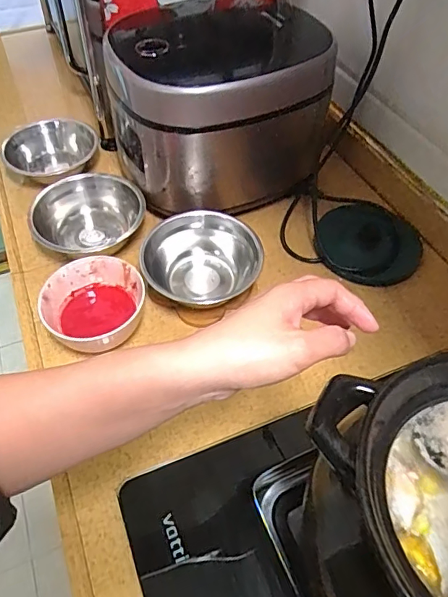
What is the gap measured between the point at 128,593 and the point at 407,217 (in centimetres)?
58.4

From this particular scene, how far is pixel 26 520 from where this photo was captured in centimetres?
120.1

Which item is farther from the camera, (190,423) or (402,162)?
(402,162)

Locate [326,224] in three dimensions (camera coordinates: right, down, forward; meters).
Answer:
(0.148, -0.109, 0.710)

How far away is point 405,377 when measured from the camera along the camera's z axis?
12.99 inches

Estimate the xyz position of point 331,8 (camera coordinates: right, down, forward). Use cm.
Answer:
(18.4, -49.7, 80.9)

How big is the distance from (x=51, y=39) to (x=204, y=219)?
2.893ft

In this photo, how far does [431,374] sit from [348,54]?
0.67m

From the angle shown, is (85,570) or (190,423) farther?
(190,423)

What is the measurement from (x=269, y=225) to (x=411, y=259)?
0.20m

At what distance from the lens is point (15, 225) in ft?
2.33

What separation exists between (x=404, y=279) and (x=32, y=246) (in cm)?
51.8

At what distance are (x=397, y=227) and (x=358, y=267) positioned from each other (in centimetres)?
10.4

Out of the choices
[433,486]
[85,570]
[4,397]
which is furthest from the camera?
[85,570]

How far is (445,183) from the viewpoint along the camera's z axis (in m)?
0.67

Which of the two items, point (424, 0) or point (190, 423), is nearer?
point (190, 423)

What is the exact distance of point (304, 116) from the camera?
637mm

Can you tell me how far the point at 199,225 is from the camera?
0.65 meters

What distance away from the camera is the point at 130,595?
1.431 feet

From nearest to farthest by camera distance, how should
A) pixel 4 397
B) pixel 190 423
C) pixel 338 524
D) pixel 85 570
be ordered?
pixel 4 397 → pixel 338 524 → pixel 85 570 → pixel 190 423

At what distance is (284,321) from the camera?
29.3 cm

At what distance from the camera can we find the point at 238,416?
0.54 meters

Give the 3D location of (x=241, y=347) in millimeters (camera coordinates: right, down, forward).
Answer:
(10, 27, 281)
